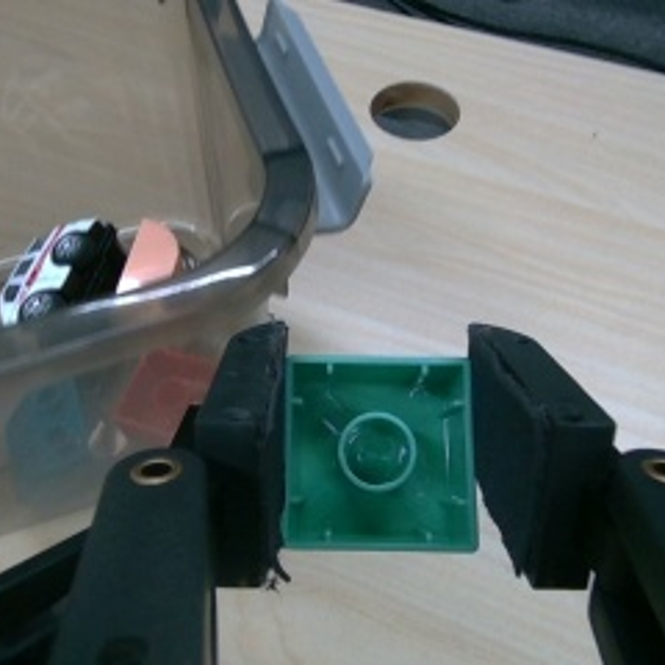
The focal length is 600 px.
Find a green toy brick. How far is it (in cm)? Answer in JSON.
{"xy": [378, 458], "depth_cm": 9.8}
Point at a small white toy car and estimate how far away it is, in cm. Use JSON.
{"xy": [51, 272], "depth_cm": 22.1}
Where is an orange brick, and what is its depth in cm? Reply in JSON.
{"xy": [148, 256], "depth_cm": 23.7}
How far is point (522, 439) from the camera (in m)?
0.077
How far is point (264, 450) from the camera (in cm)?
7.4
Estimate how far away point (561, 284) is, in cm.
27.2
